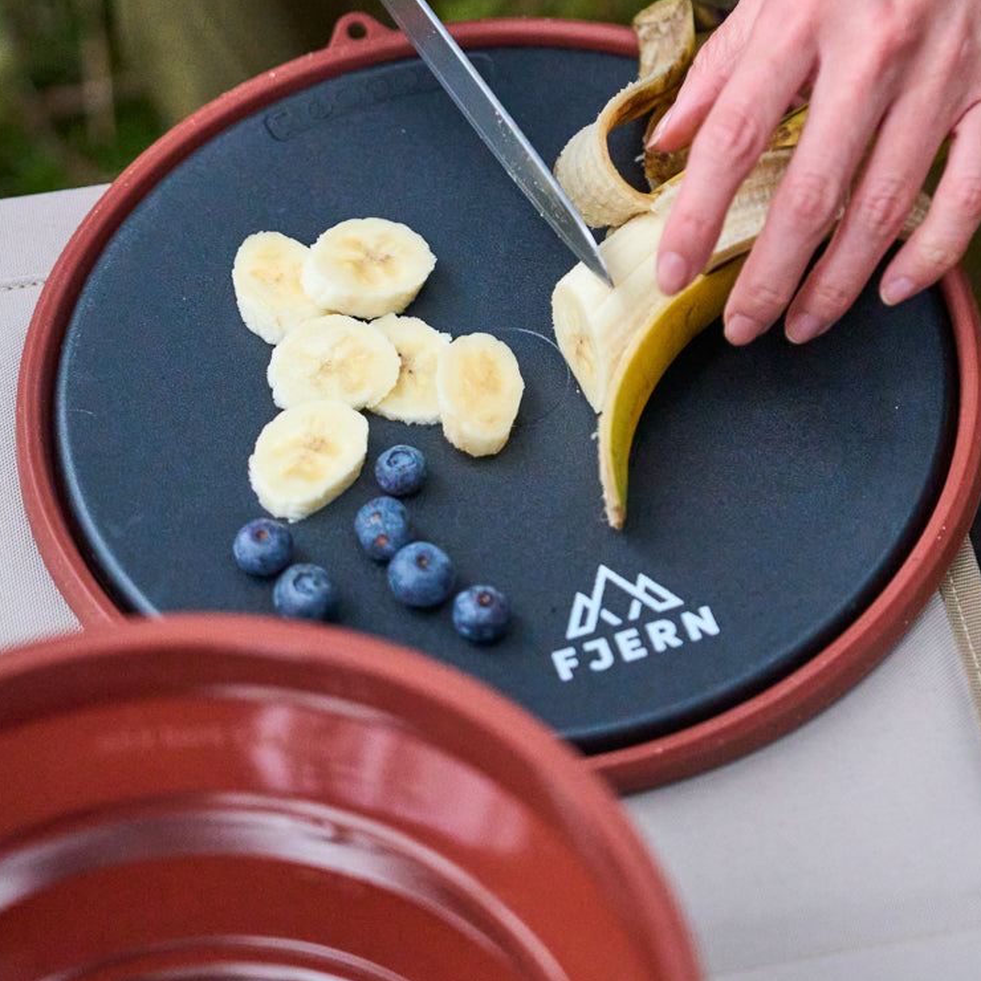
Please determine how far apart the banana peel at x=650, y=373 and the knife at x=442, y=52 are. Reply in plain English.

Estimated: 106 millimetres.

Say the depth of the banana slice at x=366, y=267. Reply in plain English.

Around 516 millimetres.

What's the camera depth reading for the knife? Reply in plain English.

Around 531 millimetres.

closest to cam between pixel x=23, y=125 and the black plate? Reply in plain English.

The black plate is nearer.

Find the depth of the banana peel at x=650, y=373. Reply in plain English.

Depth: 495 millimetres.

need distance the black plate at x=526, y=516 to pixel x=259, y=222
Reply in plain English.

113 millimetres

